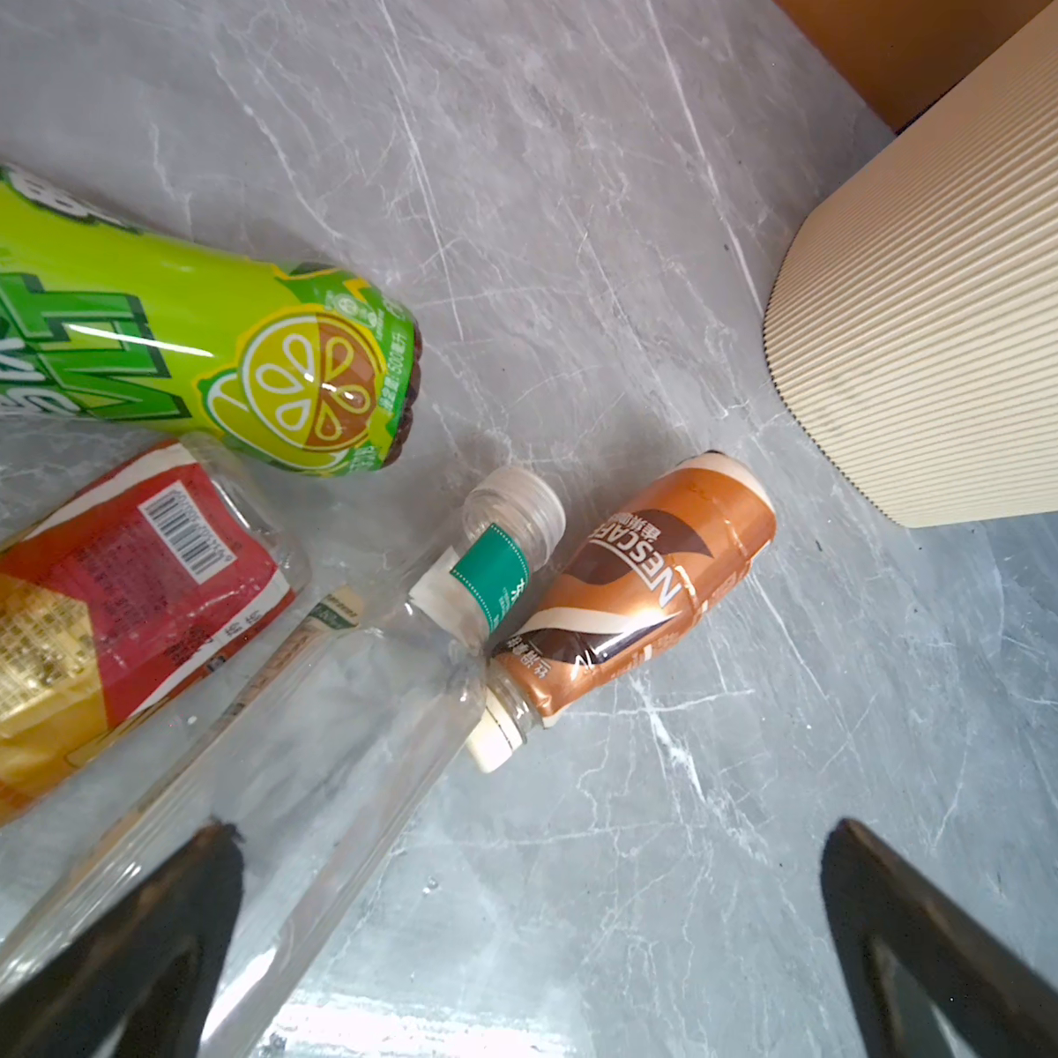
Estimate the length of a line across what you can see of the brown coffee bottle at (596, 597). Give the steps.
True size ≈ 4.9 cm
Edges: (568, 563), (648, 660)
Size in the image = √((648 − 568)² + (660 − 563)²) = 126 px
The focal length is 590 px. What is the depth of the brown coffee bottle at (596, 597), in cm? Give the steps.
Depth = focal length × true size / size in the image = 590 × 4.9 / 126 = 22.9 cm
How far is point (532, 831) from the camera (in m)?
0.254
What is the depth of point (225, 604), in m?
0.165
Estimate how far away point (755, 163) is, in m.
0.419
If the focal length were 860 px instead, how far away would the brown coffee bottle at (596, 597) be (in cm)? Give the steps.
Depth = focal length × true size / size in the image = 860 × 4.9 / 126 = 33.4 cm
